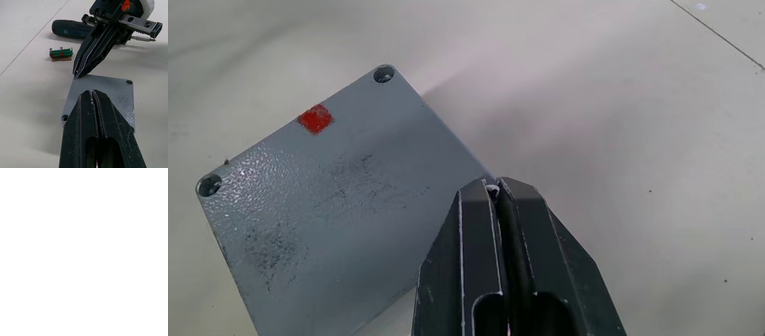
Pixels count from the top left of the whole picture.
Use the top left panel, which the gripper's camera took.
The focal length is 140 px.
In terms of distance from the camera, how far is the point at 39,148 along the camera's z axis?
0.18m

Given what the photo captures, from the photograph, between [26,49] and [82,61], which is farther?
[26,49]

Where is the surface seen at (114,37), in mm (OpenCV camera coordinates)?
(35, -54, 162)

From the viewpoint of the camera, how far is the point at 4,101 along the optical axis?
9.25 inches

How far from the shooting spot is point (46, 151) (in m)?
0.18

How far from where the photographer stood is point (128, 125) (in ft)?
0.22

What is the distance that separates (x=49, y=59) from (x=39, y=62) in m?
0.02

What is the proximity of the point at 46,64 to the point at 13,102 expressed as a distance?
0.10m

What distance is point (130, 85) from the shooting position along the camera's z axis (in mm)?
160

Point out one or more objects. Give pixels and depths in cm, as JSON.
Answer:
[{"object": "electric screwdriver", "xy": [70, 29], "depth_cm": 32.7}, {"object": "small green terminal block", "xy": [60, 54], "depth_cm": 29.2}]

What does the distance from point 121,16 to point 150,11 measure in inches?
1.88

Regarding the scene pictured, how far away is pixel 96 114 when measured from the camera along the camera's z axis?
0.07 metres

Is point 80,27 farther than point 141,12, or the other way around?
point 80,27

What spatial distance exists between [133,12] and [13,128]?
0.747ft

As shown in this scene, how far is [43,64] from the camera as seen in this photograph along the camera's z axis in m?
0.29

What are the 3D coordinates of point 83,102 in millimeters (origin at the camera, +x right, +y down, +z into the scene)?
(0, 10, 73)

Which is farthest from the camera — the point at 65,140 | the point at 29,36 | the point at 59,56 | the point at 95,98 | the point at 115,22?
the point at 29,36

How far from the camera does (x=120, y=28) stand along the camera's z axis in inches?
6.28
